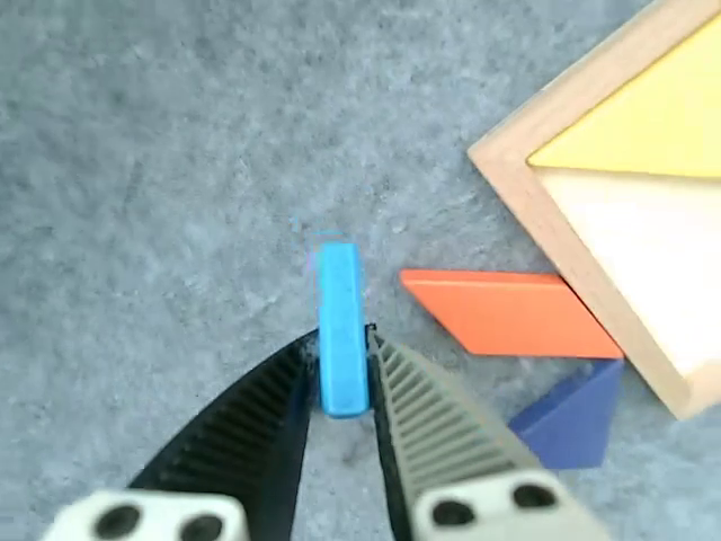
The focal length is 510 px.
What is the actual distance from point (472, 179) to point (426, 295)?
3.5 cm

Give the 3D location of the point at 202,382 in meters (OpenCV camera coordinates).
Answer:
(-0.054, 0.038, 0.173)

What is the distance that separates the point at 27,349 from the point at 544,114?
0.173 meters

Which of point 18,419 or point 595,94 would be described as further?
point 18,419

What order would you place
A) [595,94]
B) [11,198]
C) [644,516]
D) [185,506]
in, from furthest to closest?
[644,516] > [11,198] > [595,94] > [185,506]

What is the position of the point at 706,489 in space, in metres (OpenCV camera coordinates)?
(0.136, 0.085, 0.198)

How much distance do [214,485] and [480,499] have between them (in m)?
0.042

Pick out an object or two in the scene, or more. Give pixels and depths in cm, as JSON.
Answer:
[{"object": "wooden tray", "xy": [560, 254], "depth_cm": 14.3}]

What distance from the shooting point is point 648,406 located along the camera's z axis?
0.179 meters

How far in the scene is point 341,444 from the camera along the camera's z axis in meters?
0.186

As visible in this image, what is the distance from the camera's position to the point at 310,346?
0.404 feet

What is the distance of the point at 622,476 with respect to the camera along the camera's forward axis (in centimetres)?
19.4

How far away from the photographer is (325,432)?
18.3 centimetres

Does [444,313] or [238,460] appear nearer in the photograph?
[238,460]

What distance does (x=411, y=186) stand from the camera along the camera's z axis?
0.144m

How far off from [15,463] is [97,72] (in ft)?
0.492

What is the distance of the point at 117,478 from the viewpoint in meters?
0.193

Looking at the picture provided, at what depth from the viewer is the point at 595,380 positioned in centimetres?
16.2
